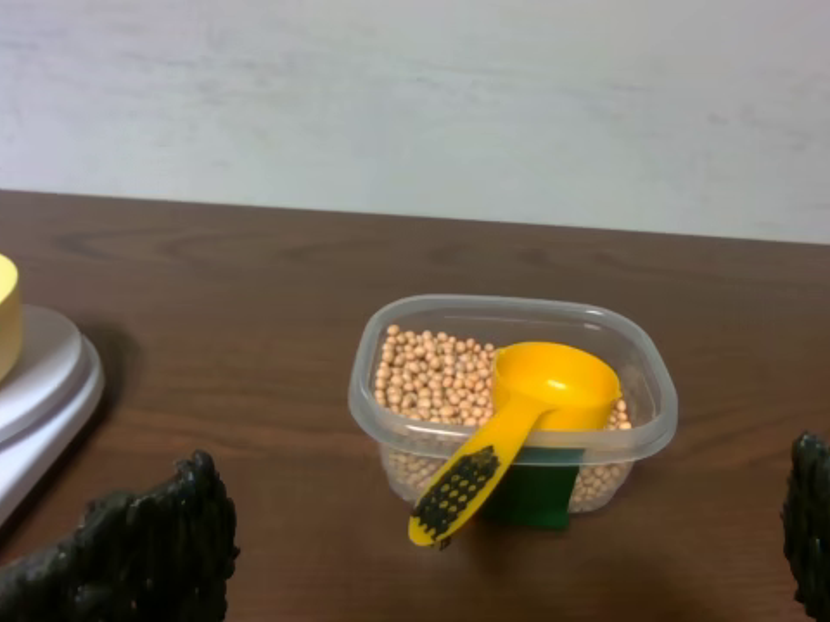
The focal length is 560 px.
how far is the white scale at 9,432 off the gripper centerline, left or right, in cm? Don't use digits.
left by twenty-three centimetres
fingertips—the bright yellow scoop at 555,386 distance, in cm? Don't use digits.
twenty centimetres
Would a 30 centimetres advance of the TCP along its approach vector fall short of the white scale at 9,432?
no
